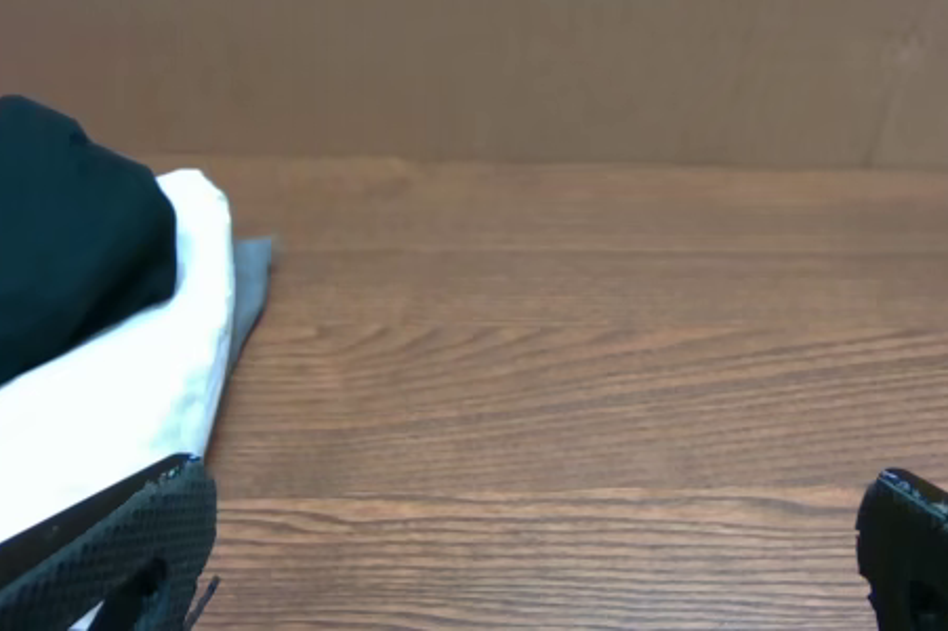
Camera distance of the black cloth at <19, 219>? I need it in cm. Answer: The distance from the camera to the black cloth at <19, 219> is 28.2 cm.
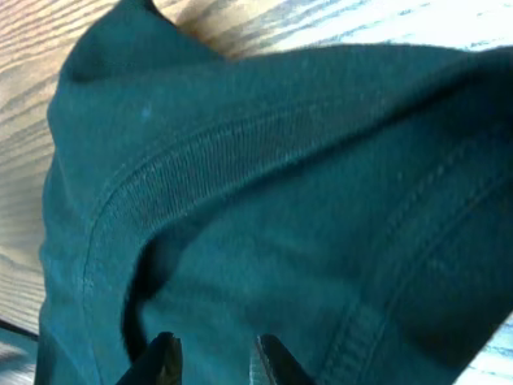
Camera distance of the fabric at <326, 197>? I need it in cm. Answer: The distance from the camera to the fabric at <326, 197> is 14.6 cm.
